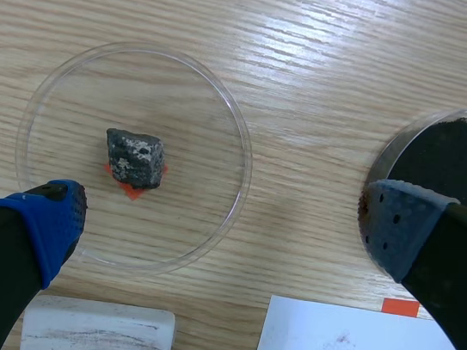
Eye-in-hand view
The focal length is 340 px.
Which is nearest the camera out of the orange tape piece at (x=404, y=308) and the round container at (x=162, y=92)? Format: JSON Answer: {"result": "round container"}
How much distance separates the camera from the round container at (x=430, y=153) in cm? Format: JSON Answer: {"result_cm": 15.3}
